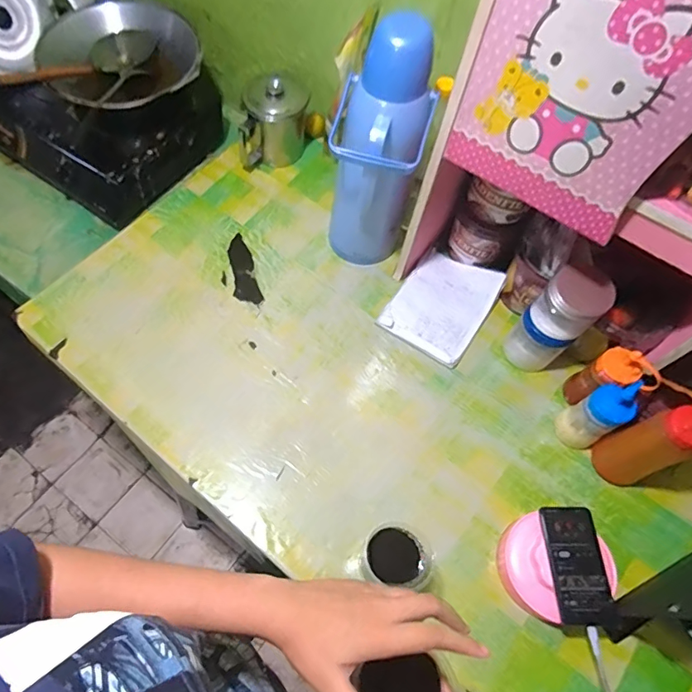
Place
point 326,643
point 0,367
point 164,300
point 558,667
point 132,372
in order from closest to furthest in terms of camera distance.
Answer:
point 326,643 < point 558,667 < point 132,372 < point 164,300 < point 0,367

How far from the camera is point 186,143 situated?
108.9 cm

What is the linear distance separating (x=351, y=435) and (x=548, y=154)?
47.2cm

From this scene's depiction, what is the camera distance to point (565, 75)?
0.555 meters

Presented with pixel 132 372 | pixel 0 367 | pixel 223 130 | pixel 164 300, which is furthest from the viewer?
pixel 0 367

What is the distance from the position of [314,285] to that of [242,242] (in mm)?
185

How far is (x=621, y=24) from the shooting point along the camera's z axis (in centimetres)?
50.1

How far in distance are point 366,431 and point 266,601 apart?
1.537 ft

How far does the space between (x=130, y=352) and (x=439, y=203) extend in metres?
0.624

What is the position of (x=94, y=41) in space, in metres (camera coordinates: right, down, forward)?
(-0.570, -0.676, 1.071)

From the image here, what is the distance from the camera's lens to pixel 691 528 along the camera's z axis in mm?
764

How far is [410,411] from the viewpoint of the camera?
821 mm

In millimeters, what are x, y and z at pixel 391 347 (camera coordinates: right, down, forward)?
(79, 7, 883)

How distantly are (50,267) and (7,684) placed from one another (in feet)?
3.392

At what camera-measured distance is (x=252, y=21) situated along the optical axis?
1148 mm

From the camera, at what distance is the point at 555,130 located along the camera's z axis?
598mm

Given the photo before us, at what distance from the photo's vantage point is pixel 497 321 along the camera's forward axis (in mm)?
927

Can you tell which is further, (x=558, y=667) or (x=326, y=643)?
(x=558, y=667)

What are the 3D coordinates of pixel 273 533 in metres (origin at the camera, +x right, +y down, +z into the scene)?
(-0.113, 0.289, 0.683)

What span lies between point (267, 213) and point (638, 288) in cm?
69.9

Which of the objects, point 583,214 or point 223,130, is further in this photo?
point 223,130

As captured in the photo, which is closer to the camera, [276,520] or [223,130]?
[276,520]

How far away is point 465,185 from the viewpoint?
2.977ft
